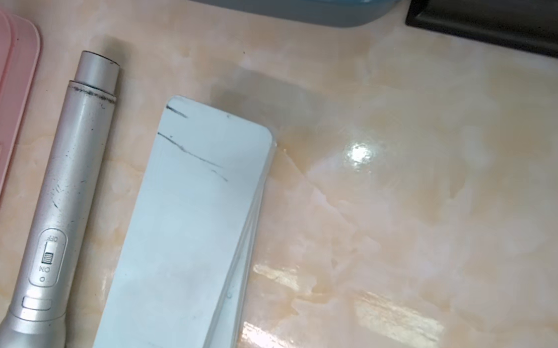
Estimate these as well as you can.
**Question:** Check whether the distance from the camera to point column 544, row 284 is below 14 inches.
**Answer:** Yes.

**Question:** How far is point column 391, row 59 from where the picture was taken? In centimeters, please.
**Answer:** 22.0 centimeters.

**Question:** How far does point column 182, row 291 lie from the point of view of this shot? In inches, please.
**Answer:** 7.1 inches.

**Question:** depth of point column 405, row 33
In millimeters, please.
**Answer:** 219 millimeters.

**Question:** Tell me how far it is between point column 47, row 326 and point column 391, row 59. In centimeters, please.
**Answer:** 28.2 centimeters.

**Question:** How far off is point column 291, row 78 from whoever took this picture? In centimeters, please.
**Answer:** 22.5 centimeters.

